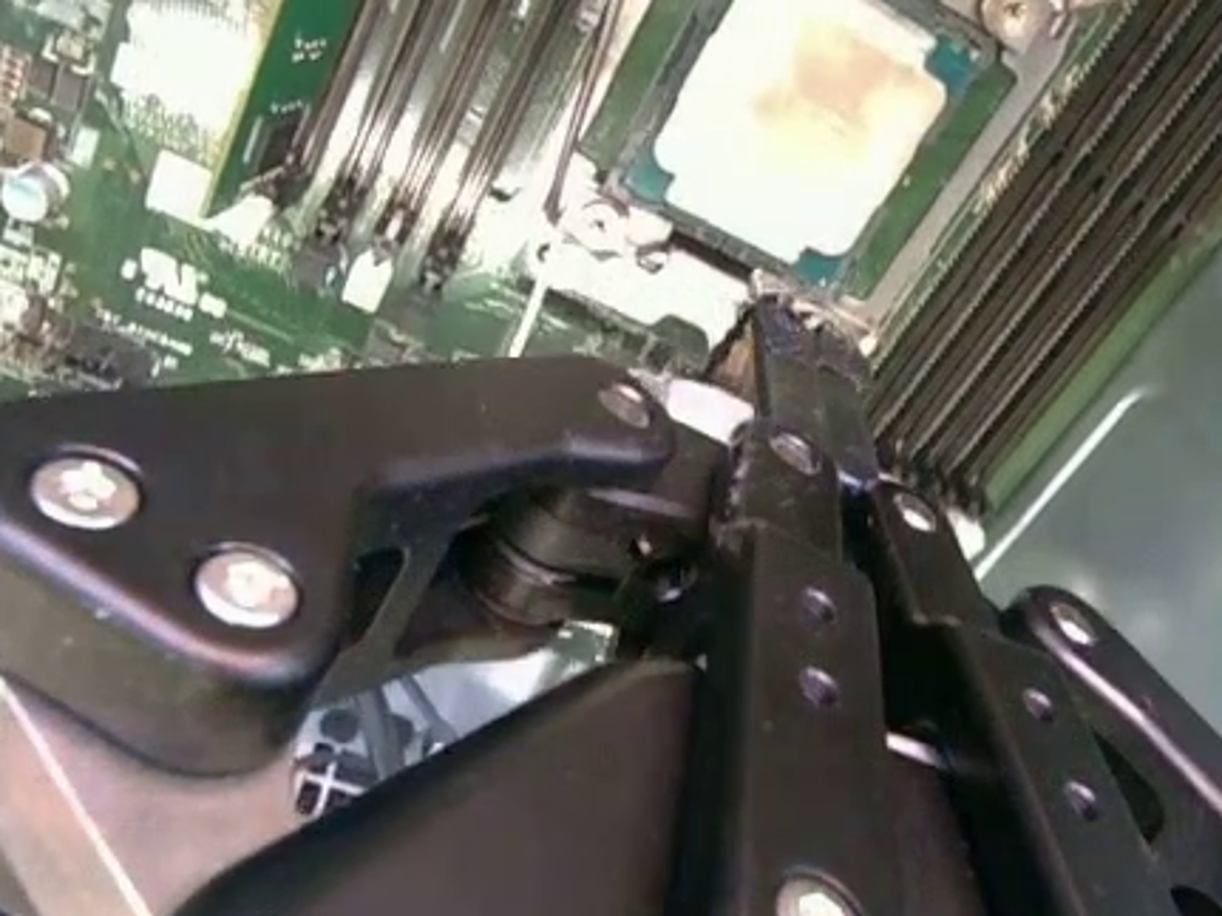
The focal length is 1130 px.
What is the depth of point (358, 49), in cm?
19.8
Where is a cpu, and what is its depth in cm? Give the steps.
Location: (800, 114)
Endpoints: (698, 54), (901, 179)
Size in the image = sqrt((901 - 698)^2 + (179 - 54)^2) = 238 px
Actual size: about 4.4 cm
Depth = focal length * actual size / size in the image = 1130 * 4.4 / 238 = 20.9 cm
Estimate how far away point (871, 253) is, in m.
0.224
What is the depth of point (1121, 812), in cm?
8.5
